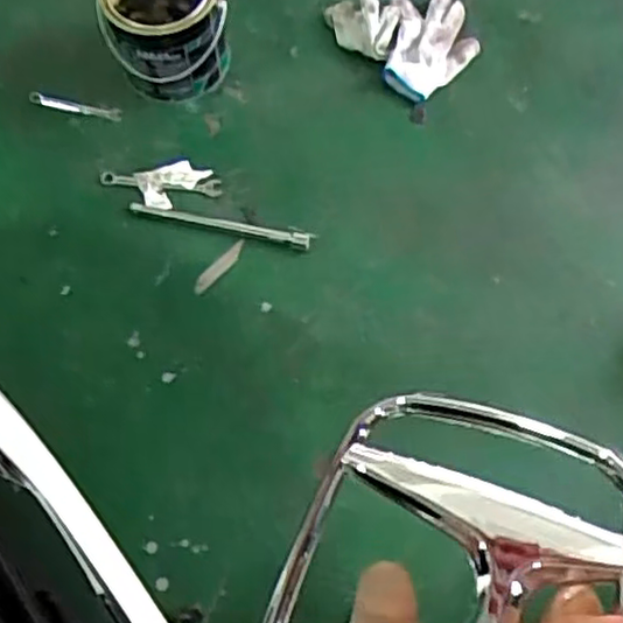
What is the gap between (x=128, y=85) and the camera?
1105mm

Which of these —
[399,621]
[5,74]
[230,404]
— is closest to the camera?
[399,621]

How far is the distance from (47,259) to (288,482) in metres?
0.425

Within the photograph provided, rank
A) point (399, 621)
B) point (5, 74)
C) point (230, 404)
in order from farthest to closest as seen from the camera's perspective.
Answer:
1. point (5, 74)
2. point (230, 404)
3. point (399, 621)

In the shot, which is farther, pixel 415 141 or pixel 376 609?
pixel 415 141

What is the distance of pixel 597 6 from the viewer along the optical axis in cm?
122.5

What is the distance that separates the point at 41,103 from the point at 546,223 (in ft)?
2.327

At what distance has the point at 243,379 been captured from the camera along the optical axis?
3.349 ft

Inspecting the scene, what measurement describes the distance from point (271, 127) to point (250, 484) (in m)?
0.478

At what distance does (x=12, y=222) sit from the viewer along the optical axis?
108.1cm

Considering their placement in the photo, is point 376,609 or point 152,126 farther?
point 152,126

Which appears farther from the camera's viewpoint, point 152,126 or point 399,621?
point 152,126

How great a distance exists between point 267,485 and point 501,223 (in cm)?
45.7

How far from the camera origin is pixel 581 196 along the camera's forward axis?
109.0cm

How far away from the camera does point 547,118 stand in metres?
1.144

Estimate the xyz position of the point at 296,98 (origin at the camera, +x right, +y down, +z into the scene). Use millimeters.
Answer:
(-21, -301, 1131)

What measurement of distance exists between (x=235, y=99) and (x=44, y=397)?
475 millimetres

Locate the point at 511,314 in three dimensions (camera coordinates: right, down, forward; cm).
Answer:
(26.2, 0.4, 106.8)

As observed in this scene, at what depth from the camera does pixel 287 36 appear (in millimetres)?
1159

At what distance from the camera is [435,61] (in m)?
1.156

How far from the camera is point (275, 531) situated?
3.193ft

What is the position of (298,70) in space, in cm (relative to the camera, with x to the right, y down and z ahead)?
(-1.9, -34.5, 114.3)

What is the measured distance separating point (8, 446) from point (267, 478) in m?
0.544
